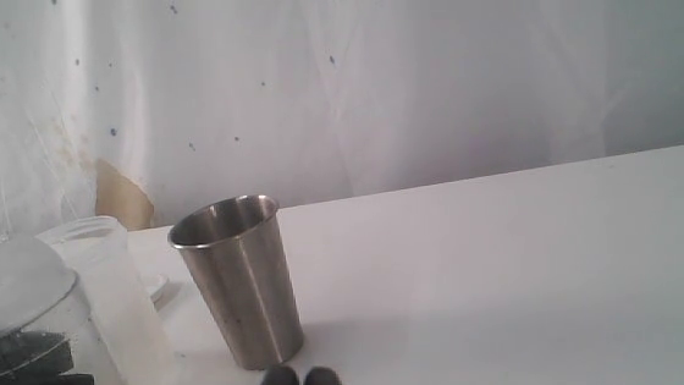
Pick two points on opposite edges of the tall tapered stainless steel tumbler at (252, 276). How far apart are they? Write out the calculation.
Physical span: about 13.7 cm
Opposite edges: (213, 205), (295, 352)
Apparent span = sqrt((295 - 213)^2 + (352 - 205)^2) = 168 px
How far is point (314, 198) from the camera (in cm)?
84.2
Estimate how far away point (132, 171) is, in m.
0.894
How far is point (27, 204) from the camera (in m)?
0.979
